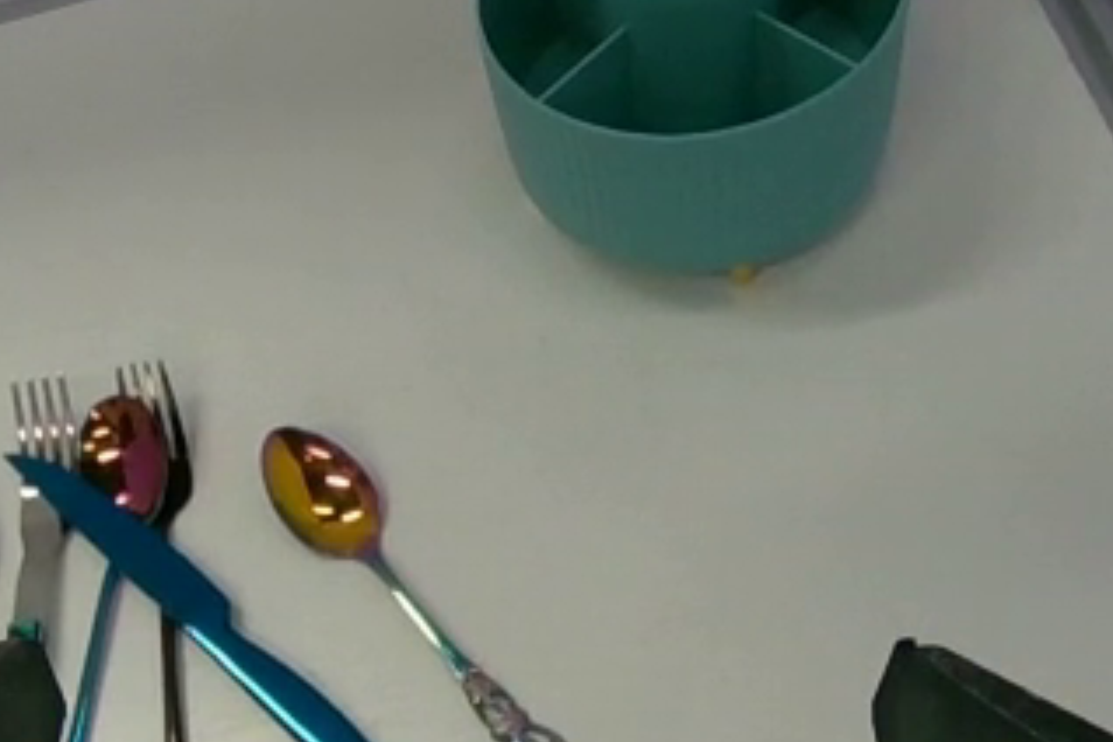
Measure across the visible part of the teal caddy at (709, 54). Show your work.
Real span ≈ 14.6 cm
Edge pixels: (484, 54), (901, 54)
Apparent span = 901 − 484 = 417 px
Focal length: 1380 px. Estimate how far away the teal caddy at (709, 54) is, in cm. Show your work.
Depth = focal length × real span / apparent span = 1380 × 14.6 / 417 = 48.3 cm
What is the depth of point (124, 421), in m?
0.514
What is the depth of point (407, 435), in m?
0.514
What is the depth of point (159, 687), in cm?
48.3
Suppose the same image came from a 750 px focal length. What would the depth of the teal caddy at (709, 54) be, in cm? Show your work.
Depth = focal length × real span / apparent span = 750 × 14.6 / 417 = 26.3 cm
